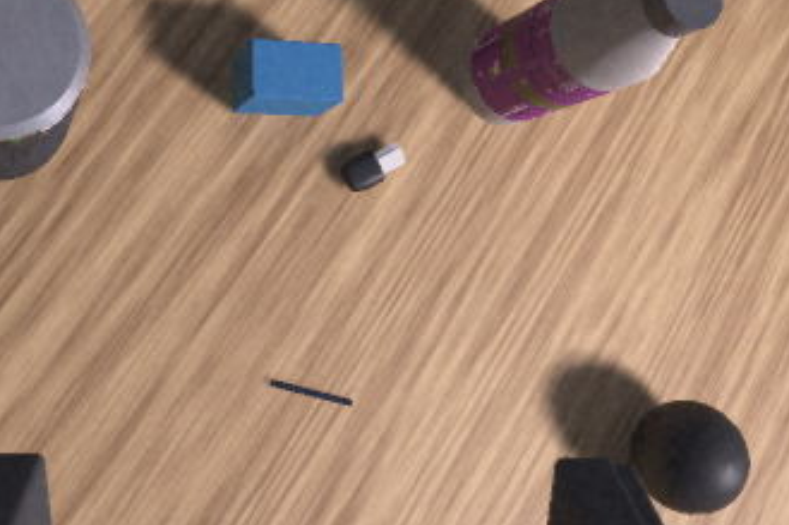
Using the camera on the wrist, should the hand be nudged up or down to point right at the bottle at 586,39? up
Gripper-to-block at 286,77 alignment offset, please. left by 8 mm; up by 1 mm
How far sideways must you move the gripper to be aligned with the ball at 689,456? right by 195 mm
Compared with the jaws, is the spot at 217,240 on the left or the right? left
